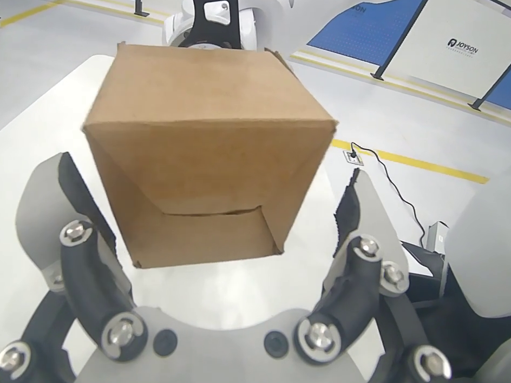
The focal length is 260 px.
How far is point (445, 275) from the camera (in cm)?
57.6
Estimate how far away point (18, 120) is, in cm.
42.5
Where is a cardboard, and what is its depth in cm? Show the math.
Pixel: (209, 147)
Edges: (93, 153), (318, 165)
Apparent size = √((318 − 93)² + (165 − 153)²) = 225 px
True size ≈ 8.1 cm
Depth = focal length × true size ÷ apparent size = 260 × 8.1 ÷ 225 = 9.4 cm
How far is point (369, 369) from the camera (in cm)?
28.5
